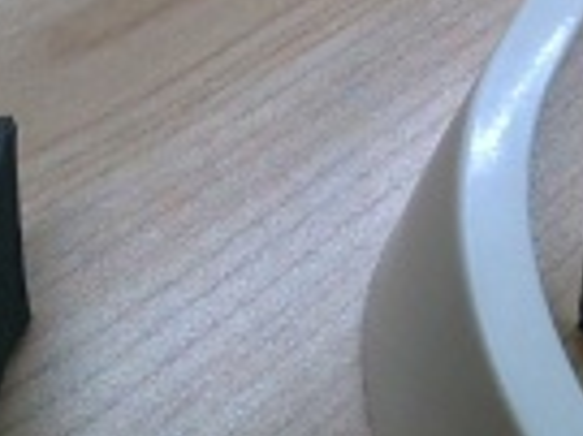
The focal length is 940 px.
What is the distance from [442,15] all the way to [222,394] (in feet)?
0.198

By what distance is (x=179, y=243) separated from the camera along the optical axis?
0.362 ft

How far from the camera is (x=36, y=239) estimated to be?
0.109 m

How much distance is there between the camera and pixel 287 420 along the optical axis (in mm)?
103

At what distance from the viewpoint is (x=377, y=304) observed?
103 millimetres

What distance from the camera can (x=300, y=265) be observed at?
11.1 centimetres

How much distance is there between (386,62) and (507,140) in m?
0.053

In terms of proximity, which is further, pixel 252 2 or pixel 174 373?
pixel 252 2

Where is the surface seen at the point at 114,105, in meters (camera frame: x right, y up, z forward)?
(-0.023, 0.014, 0.117)

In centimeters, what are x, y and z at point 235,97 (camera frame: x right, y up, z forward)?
(-0.7, 1.6, 12.0)

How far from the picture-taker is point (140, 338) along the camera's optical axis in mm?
105

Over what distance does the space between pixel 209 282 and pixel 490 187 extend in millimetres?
45

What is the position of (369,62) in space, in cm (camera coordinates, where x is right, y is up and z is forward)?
(1.0, 2.1, 12.4)

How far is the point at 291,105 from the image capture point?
0.120 metres

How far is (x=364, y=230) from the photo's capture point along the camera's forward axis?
11.3cm

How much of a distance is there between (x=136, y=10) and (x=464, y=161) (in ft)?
0.216

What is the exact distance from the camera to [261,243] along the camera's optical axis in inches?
4.38
